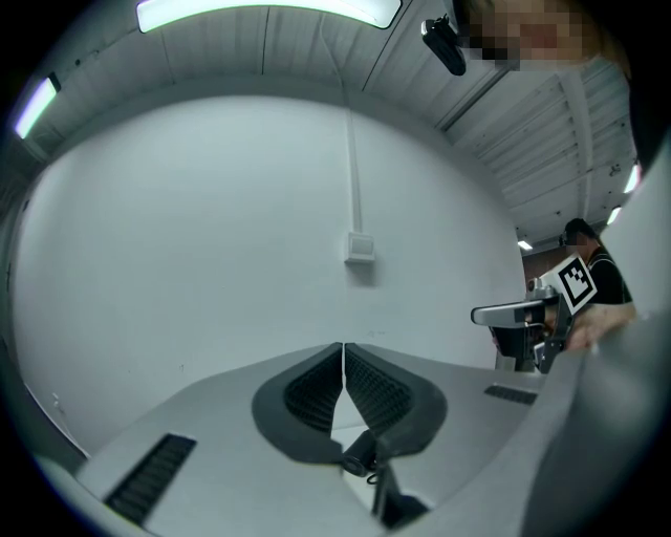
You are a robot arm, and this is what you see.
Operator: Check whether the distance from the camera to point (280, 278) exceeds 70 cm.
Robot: No
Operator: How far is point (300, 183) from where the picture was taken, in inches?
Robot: 19.3 in
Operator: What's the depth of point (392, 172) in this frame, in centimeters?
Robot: 63.7 cm
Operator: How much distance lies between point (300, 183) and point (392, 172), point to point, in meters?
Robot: 0.430 m
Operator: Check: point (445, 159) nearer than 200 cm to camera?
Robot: Yes
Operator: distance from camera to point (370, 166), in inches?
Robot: 23.7 in
